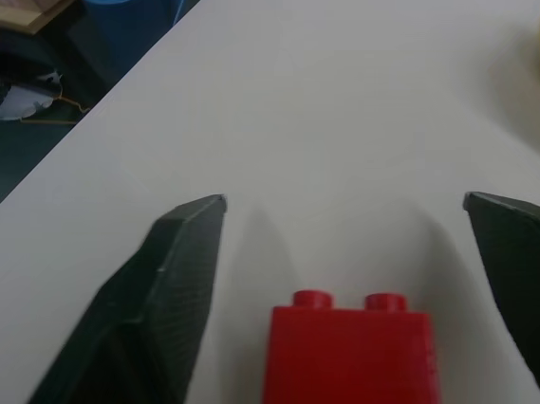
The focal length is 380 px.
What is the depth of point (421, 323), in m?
0.077
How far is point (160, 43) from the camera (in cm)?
18.7
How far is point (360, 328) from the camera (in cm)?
7.7
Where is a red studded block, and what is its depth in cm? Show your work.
Location: (348, 353)
Opposite edges: (268, 347), (433, 347)
Apparent size = 433 − 268 = 165 px
Real size ≈ 3.4 cm
Depth = focal length × real size / apparent size = 380 × 3.4 / 165 = 7.8 cm
